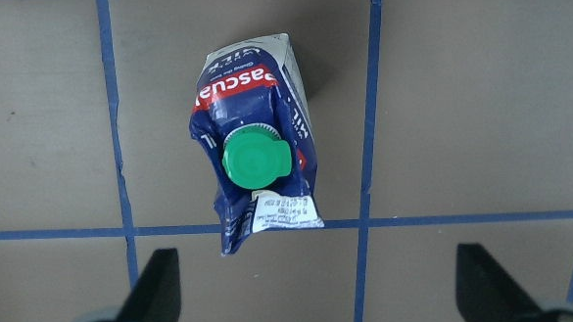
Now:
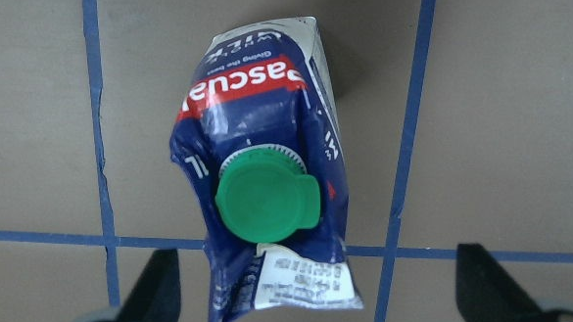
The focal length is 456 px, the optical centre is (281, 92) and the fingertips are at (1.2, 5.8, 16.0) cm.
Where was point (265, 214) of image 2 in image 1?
[256, 169]
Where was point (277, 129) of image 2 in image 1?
[260, 113]
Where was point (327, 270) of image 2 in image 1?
[298, 202]
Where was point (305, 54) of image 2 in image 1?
[278, 62]
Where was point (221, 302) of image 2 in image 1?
[230, 230]
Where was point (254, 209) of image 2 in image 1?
[248, 167]
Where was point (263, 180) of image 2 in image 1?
[253, 146]
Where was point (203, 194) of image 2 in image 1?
[214, 159]
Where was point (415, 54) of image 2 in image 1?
[369, 58]
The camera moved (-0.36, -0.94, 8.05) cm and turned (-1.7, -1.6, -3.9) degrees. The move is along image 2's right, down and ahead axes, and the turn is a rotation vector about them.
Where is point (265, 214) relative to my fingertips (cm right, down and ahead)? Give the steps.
Match in image 1: (256, 169)
Lens distortion: small
Without the rotation = (256, 169) rotated by (1.7, 1.6, 3.9) degrees = (264, 154)
Parallax in y = 154 - 214 = -60 px
Pixels from centre = 154 - 92 = 62 px
Depth = (focal length * move down - pixels from centre * move ahead) / parallax = (456 * (-0.94) - 62 * 8.05) / (-60) = (-428.64 - 499.1) / (-60) = -927.74 / (-60) = 15.5 cm
Right of the camera = (x - centre x) * depth / focal length = (265 - 281) * 15.5 / 456 = -0.5 cm
Down from the camera = (y - centre y) * depth / focal length = (214 - 92) * 15.5 / 456 = 4.1 cm
Offset = (right, down, depth) - fingertips = (-0.5, 4.1, 15.5) - (1.2, 5.8, 16.0) = (-1.7, -1.7, -0.5) cm
Is that point where the fingertips would close? maybe
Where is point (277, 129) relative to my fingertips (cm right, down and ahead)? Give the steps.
Match in image 1: (260, 113)
Lens distortion: small
Without the rotation = (260, 113) rotated by (1.7, 1.6, 3.9) degrees = (272, 98)
Parallax in y = 98 - 129 = -31 px
Pixels from centre = 98 - 92 = 6 px
Depth = (focal length * move down - pixels from centre * move ahead) / parallax = (456 * (-0.94) - 6 * 8.05) / (-31) = (-428.64 - 48.3) / (-31) = -476.94 / (-31) = 15.4 cm
Right of the camera = (x - centre x) * depth / focal length = (277 - 281) * 15.4 / 456 = -0.1 cm
Down from the camera = (y - centre y) * depth / focal length = (129 - 92) * 15.4 / 456 = 1.2 cm
Offset = (right, down, depth) - fingertips = (-0.1, 1.2, 15.4) - (1.2, 5.8, 16.0) = (-1.3, -4.6, -0.6) cm
Is that point where the fingertips would close? no
